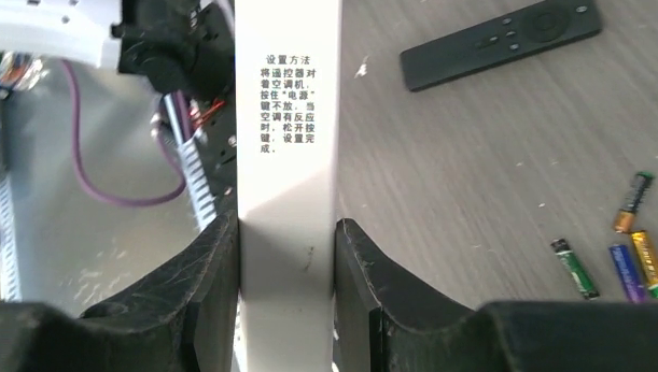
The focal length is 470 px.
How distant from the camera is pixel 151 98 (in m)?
0.577

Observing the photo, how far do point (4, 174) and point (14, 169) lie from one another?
0.090ft

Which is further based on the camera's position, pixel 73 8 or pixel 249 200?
pixel 73 8

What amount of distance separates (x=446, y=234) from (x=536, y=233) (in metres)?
0.066

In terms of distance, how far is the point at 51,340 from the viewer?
0.105 ft

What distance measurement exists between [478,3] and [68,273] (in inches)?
22.66

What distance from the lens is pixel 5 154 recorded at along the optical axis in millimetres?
720

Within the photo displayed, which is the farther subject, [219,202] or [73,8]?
[219,202]

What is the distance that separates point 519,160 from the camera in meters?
0.365

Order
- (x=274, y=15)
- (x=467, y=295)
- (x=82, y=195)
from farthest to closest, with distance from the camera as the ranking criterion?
(x=82, y=195)
(x=467, y=295)
(x=274, y=15)

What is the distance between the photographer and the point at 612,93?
1.129 ft

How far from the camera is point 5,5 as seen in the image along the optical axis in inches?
13.58

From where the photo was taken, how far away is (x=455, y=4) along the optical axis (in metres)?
0.411

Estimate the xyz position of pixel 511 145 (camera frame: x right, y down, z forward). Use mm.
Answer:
(141, -32, 371)

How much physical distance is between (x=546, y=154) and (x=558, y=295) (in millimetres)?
102

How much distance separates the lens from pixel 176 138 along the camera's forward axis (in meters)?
0.545

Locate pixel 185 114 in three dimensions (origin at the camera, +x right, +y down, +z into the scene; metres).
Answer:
(-0.169, -0.085, 0.536)

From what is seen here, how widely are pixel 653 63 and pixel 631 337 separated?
0.377 meters

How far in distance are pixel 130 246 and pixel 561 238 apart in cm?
45.0

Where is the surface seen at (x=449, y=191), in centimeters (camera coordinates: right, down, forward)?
(9.7, 0.4, 38.6)

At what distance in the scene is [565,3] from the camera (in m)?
0.357

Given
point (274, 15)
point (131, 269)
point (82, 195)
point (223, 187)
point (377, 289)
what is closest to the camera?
point (377, 289)

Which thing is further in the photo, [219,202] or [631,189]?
[219,202]
